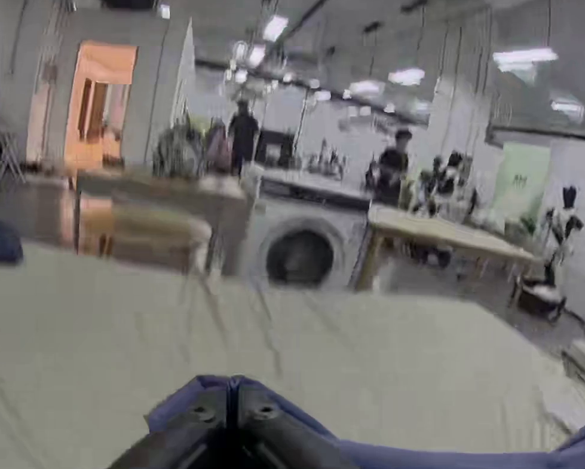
### Which one is more distant from the lens: the surface at (x=98, y=429) or the surface at (x=358, y=262)?
surface at (x=358, y=262)

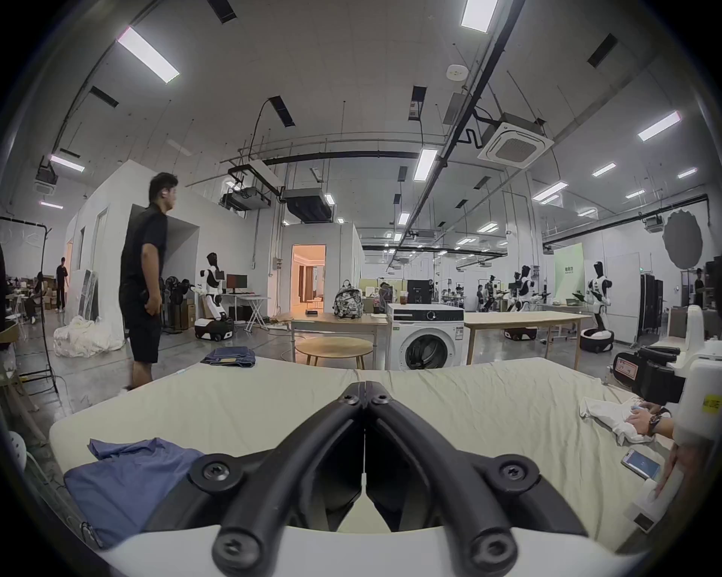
### Which one is more distant from the lens: the surface at (x=428, y=156) or the surface at (x=401, y=270)?
surface at (x=401, y=270)

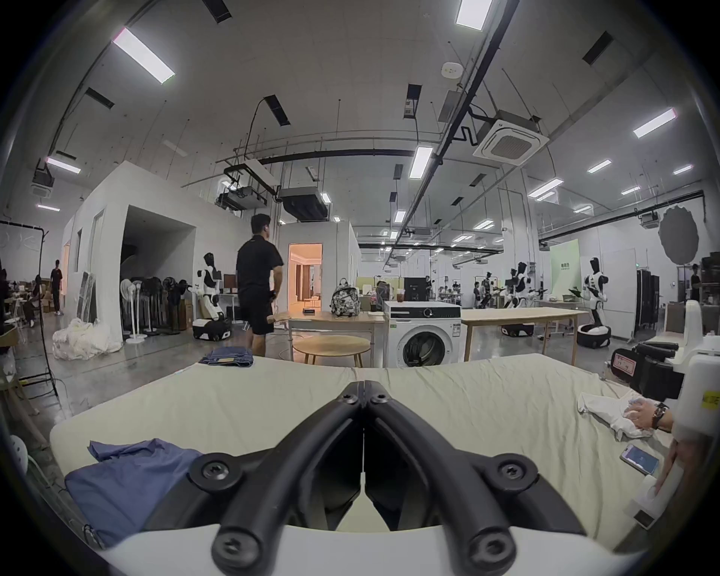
### Which one is more distant from the lens: the surface at (x=237, y=328) or the surface at (x=419, y=157)?
surface at (x=237, y=328)

